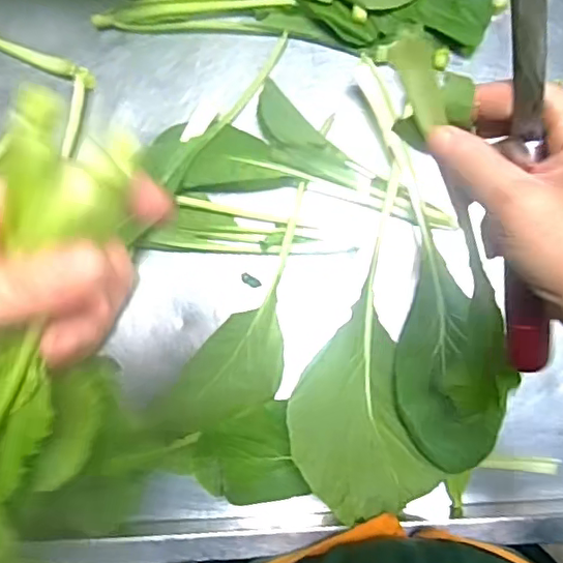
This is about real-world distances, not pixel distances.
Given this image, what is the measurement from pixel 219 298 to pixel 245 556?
0.202 metres

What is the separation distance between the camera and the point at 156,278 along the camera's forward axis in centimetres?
50.8

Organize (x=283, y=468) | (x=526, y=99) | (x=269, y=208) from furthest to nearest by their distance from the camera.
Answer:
(x=269, y=208), (x=283, y=468), (x=526, y=99)

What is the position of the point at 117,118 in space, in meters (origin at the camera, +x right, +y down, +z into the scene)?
(-0.141, -0.140, 0.529)

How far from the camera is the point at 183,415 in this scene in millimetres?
477

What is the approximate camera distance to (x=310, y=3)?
0.509 m

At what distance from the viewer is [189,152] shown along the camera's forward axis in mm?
499

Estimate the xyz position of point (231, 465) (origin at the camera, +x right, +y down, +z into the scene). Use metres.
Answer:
(-0.040, 0.145, 0.468)

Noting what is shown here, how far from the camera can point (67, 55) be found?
544mm

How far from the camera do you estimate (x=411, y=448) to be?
0.453 meters

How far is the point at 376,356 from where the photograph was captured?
47.2 centimetres

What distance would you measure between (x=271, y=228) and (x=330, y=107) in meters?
0.117

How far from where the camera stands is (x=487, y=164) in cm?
26.2

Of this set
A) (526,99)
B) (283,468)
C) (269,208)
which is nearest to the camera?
(526,99)

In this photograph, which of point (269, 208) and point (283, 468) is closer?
point (283, 468)

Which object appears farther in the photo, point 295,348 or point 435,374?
point 295,348

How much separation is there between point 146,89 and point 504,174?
1.201ft

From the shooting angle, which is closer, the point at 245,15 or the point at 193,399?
the point at 193,399

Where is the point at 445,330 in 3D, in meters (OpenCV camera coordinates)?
(0.131, 0.040, 0.477)

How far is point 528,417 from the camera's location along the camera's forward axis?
51.5 cm

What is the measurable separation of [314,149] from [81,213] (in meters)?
0.302

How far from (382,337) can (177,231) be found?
18.6 centimetres

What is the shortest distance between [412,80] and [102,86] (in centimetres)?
35.0
